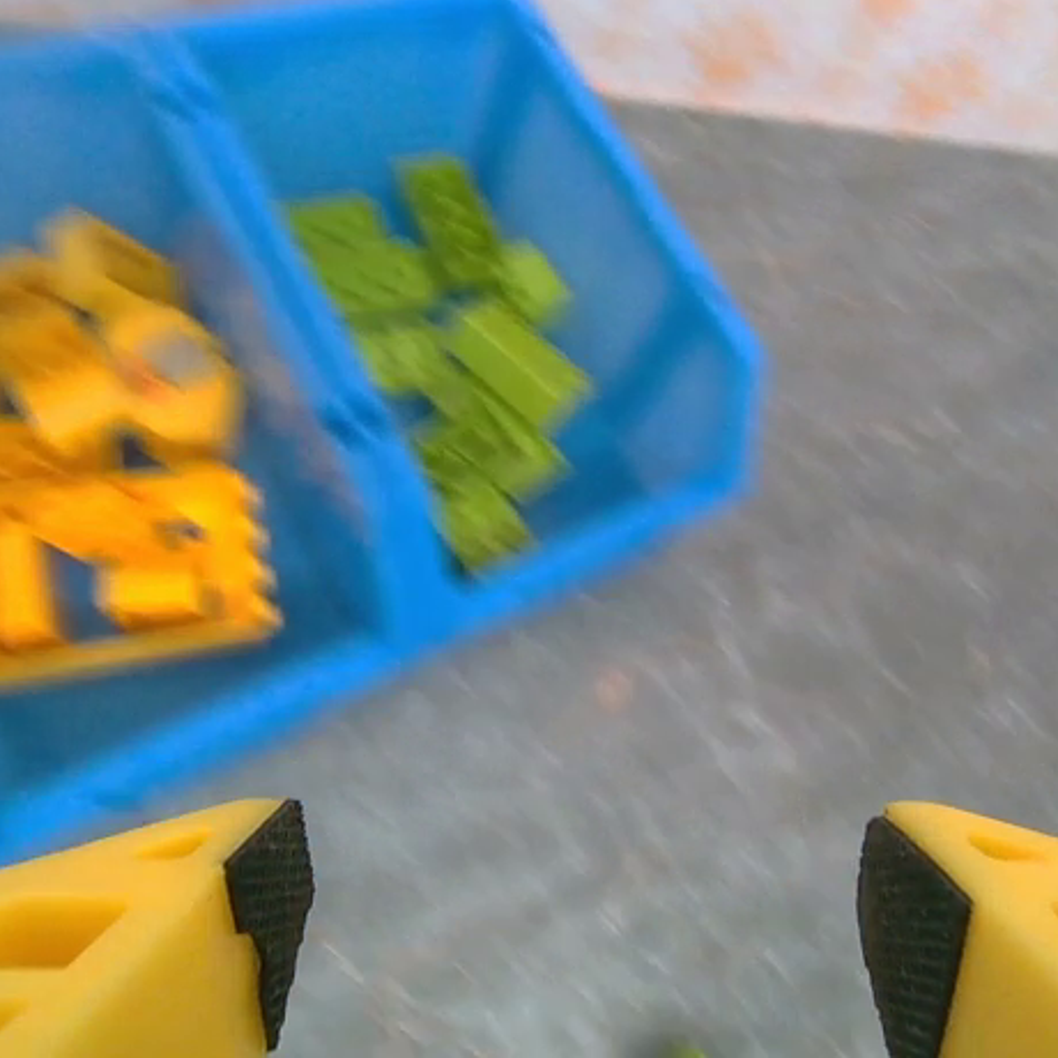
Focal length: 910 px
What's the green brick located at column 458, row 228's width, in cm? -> 4 cm
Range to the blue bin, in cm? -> 30 cm
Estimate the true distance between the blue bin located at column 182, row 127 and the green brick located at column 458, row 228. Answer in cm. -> 15 cm
